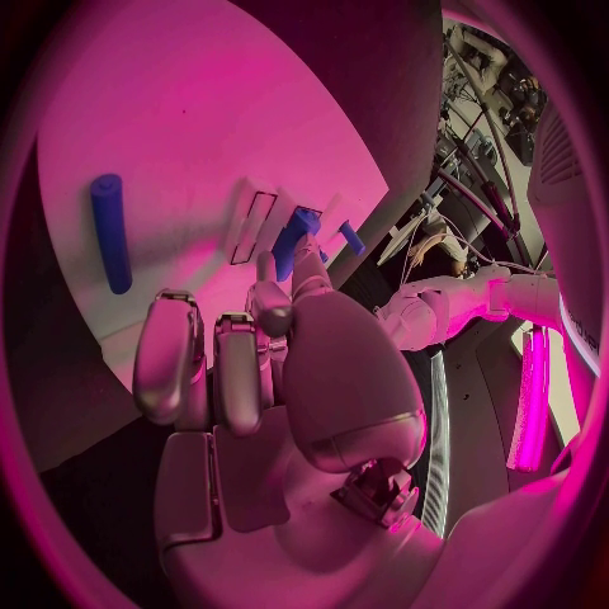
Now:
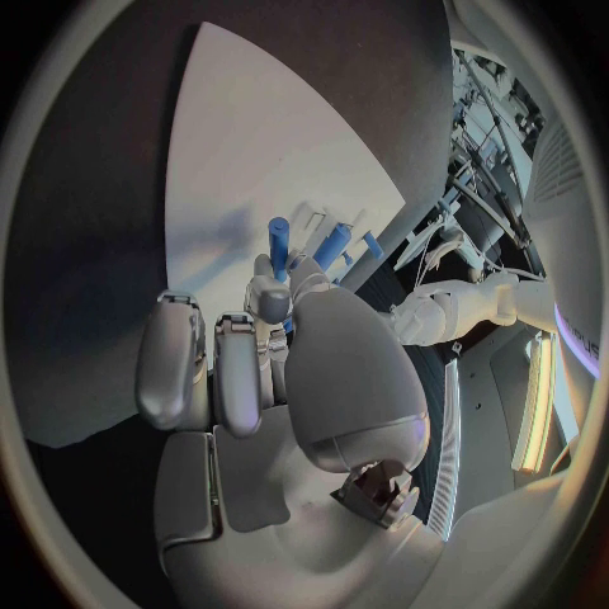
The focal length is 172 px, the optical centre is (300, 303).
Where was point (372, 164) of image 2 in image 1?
[345, 131]
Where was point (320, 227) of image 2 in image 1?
[272, 212]
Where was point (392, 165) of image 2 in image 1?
[373, 138]
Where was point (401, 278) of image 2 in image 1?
[385, 274]
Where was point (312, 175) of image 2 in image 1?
[253, 138]
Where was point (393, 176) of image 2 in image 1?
[375, 154]
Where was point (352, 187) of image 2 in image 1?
[318, 160]
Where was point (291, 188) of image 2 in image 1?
[220, 158]
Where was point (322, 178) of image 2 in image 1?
[270, 143]
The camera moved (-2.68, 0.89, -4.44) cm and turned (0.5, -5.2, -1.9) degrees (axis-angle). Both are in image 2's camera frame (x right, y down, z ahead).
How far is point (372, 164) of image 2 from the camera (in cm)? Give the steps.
Match in image 1: (345, 131)
Lens distortion: too large to triangulate
Estimated depth ≈ 15.2 cm
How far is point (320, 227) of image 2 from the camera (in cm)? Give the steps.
Match in image 1: (272, 212)
Lens distortion: too large to triangulate
Estimated depth ≈ 16.5 cm
